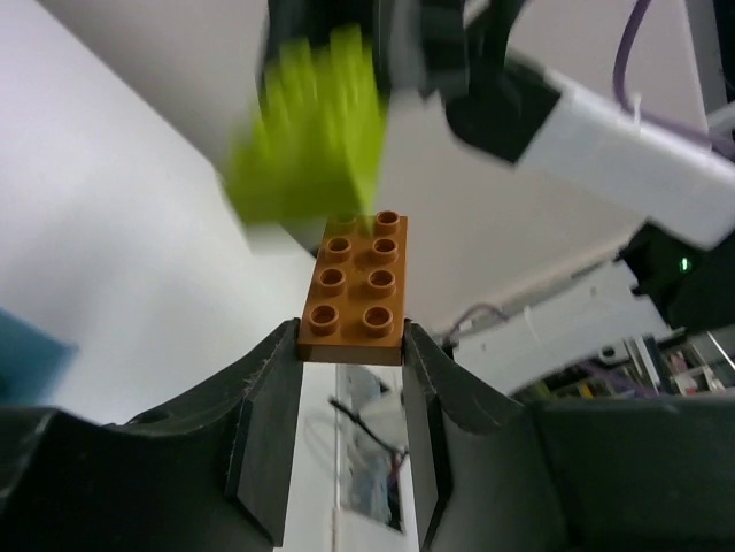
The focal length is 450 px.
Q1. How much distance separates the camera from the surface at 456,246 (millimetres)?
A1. 751 mm

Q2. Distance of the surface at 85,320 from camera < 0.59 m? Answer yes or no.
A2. yes

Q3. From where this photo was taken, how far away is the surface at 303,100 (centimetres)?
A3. 11.2 cm

